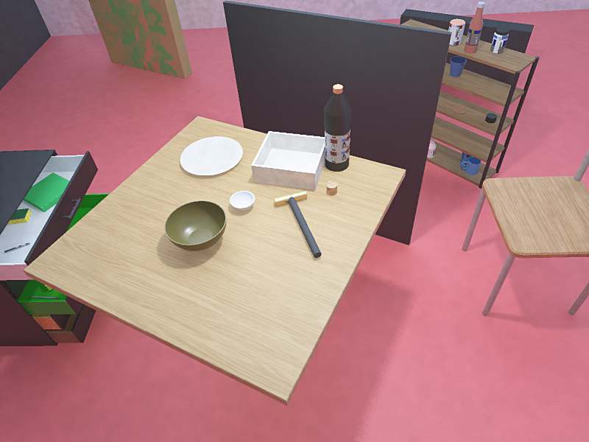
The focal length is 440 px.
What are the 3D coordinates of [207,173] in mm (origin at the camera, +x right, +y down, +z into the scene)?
(-317, -173, 1602)

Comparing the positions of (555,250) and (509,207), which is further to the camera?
(509,207)

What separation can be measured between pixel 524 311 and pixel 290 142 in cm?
131.7

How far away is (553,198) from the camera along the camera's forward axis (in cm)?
184.1

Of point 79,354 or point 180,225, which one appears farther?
point 79,354

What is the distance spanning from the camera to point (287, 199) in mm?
1470

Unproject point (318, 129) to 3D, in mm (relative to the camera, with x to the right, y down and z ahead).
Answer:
(112, -429, 2063)

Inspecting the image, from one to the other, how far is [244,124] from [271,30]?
1.828ft

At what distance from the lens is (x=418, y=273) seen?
85.75 inches

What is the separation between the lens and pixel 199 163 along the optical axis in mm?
1659

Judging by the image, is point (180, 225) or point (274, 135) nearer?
point (180, 225)

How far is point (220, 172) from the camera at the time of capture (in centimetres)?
159.7

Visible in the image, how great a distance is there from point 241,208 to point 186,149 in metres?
0.43

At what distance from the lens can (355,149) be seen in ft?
6.69

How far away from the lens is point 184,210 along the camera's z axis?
1412mm

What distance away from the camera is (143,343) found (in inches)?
78.70

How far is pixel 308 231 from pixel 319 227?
0.192 ft

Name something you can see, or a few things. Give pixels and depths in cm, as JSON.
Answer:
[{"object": "hammer", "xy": [300, 219], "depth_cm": 139.9}, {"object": "bottle", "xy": [337, 131], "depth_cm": 146.2}, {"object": "bowl", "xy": [242, 200], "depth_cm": 150.4}]
